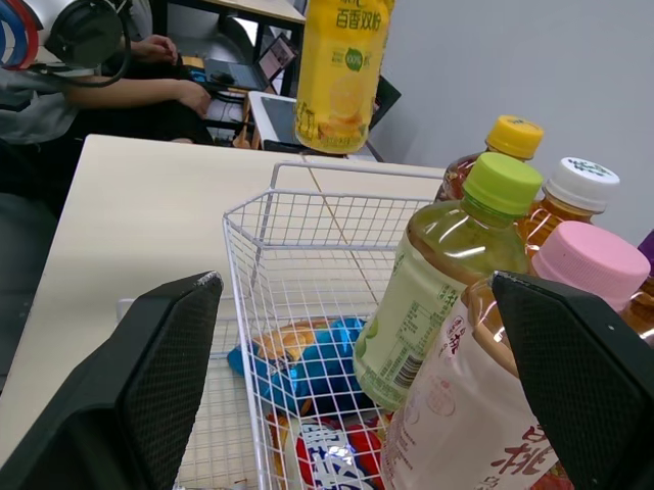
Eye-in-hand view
[request] Are the camera and pixel (557, 384) less than 6cm apart? (Y/N)
[reply] N
[request] Tell me the distance between the camera and the laptop at (237, 75). Use cm.
[reply] 156cm
[request] Distance between pixel (40, 312) and the laptop at (237, 75) please
Use cm.
[reply] 140cm
[request] Compute the depth of pixel (516, 243) in camera coordinates. Use cm.
[reply] 18cm
